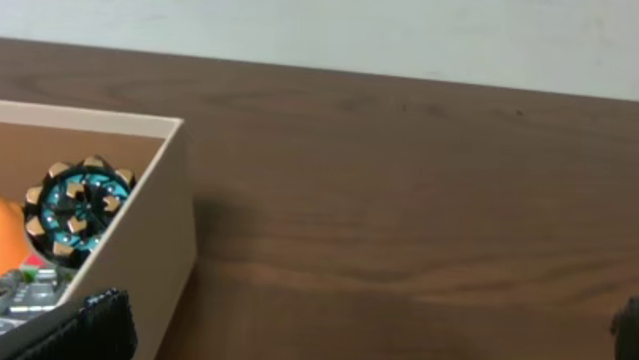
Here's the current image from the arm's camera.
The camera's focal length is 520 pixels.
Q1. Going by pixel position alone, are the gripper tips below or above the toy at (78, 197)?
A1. Below

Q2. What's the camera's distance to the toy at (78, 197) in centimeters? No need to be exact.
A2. Around 22 centimetres

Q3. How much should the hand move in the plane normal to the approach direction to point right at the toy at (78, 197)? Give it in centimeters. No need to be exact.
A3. Left by 13 centimetres / down by 4 centimetres

